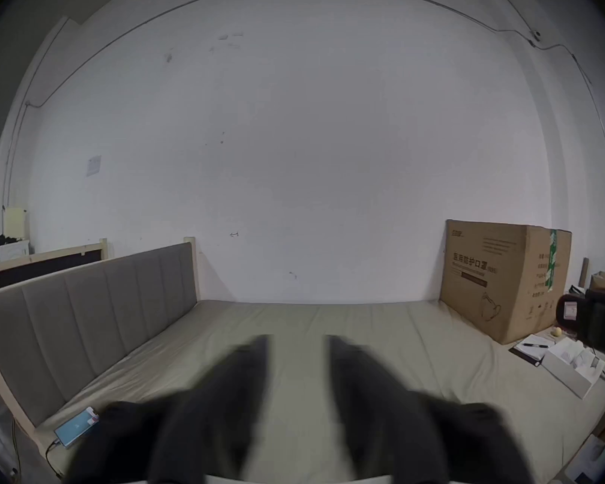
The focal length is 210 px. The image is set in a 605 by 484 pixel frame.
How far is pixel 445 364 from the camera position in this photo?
53.8 centimetres

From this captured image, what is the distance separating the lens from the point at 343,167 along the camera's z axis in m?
1.099

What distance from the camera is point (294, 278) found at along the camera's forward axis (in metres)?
1.172

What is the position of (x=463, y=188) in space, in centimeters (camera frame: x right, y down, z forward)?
(101.8, -34.2, 107.5)

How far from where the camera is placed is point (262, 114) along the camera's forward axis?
3.529 feet

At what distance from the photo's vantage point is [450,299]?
3.355ft

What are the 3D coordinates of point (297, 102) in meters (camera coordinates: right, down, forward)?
(-0.025, -0.807, 1.062)

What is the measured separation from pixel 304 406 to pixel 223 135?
1318 millimetres

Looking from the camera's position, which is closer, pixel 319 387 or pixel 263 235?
pixel 319 387

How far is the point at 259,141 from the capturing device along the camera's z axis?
3.592 ft

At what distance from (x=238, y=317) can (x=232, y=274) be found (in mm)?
295

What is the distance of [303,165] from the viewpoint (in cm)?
110.5

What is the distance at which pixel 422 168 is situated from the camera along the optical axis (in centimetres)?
107.9

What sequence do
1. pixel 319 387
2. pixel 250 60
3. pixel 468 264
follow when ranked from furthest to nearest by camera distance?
pixel 250 60 → pixel 468 264 → pixel 319 387

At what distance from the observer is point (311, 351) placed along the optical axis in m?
0.700

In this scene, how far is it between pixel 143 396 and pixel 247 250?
887 mm

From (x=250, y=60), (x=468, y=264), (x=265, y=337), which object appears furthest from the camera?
(x=250, y=60)

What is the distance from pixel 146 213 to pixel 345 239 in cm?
127.3

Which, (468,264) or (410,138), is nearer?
(468,264)

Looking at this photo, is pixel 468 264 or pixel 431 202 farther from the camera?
pixel 431 202

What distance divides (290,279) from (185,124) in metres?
1.172

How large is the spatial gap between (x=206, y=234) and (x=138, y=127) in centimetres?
101.3

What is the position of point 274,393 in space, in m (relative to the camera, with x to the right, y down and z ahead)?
(-0.075, 0.417, 0.486)
